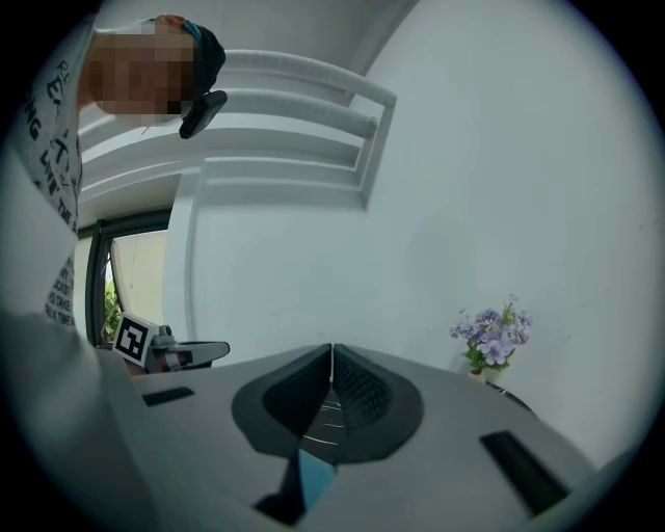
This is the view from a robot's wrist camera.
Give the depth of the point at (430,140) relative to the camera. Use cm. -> 47.0
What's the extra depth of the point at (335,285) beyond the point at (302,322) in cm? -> 9.9
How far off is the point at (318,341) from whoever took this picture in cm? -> 66.4
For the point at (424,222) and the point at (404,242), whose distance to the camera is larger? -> point at (404,242)
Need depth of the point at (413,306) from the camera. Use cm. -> 66.6
